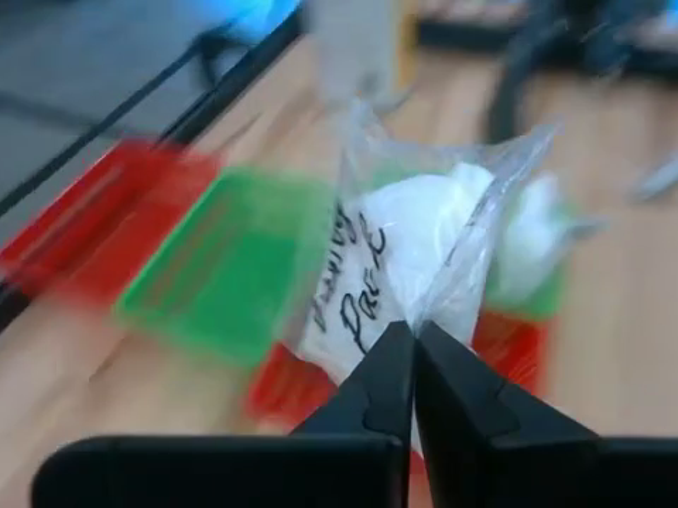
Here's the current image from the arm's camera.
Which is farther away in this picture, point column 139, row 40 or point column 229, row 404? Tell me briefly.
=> That's point column 139, row 40.
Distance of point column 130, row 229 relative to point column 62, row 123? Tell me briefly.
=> Roughly 83.8 inches.
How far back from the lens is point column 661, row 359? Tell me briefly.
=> It's roughly 12.0 inches from the lens.
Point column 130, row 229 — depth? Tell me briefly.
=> 17.2 inches, roughly.
